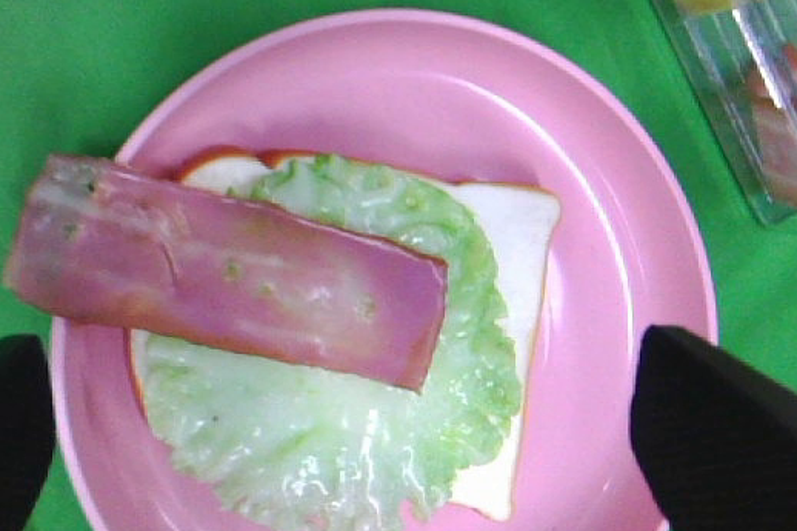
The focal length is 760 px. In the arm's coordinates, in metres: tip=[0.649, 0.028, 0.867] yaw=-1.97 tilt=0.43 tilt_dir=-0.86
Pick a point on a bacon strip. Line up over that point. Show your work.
Bacon strip: pixel (230, 273)
Going straight down, the gripper lands at: (263, 299)
Gap right in the picture ≈ -0.010 m
Gap up in the picture ≈ 0.008 m
Picture right, in the arm's axes = (cos(yaw), sin(yaw)) = (cos(-1.97), sin(-1.97)) = (-0.389, -0.921)
Picture up, in the arm's axes = (-sin(yaw), cos(yaw)) = (0.921, -0.389)
Move = gap right * picture right + gap up * picture up = -0.010 * (-0.389, -0.921) + 0.008 * (0.921, -0.389) = (0.011, 0.006) m
Goal = tip + move = (0.649, 0.028) + (0.011, 0.006) = (0.660, 0.034) m
Length of the move = sqrt(0.011^2 + 0.006^2) = 0.013 m
Already lined up (within 0.02 m)? 0.013 < 0.02, so yes
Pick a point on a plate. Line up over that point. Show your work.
Plate: pixel (606, 173)
Going straight down, the gripper lands at: (263, 299)
Gap right in the picture ≈ 0.119 m
Gap up in the picture ≈ 0.040 m
Picture right, in the arm's axes = (cos(yaw), sin(yaw)) = (cos(-1.97), sin(-1.97)) = (-0.389, -0.921)
Picture up, in the arm's axes = (-sin(yaw), cos(yaw)) = (0.921, -0.389)
Move = gap right * picture right + gap up * picture up = 0.119 * (-0.389, -0.921) + 0.040 * (0.921, -0.389) = (-0.009, -0.125) m
Goal = tip + move = (0.649, 0.028) + (-0.009, -0.125) = (0.640, -0.097) m
Length of the move = sqrt((-0.009)^2 + (-0.125)^2) = 0.125 m
Already lined up (within 0.02 m)? 0.125 >= 0.02, so no
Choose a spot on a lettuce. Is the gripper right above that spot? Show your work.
Lettuce: pixel (345, 440)
Going straight down, the gripper lands at: (263, 299)
Gap right in the picture ≈ 0.026 m
Gap up in the picture ≈ -0.044 m
Picture right, in the arm's axes = (cos(yaw), sin(yaw)) = (cos(-1.97), sin(-1.97)) = (-0.389, -0.921)
Picture up, in the arm's axes = (-sin(yaw), cos(yaw)) = (0.921, -0.389)
Move = gap right * picture right + gap up * picture up = 0.026 * (-0.389, -0.921) + (-0.044) * (0.921, -0.389) = (-0.051, -0.007) m
Goal = tip + move = (0.649, 0.028) + (-0.051, -0.007) = (0.598, 0.021) m
Length of the move = sqrt((-0.051)^2 + (-0.007)^2) = 0.051 m
Lined up (within 0.02 m)? 0.051 >= 0.02, so no
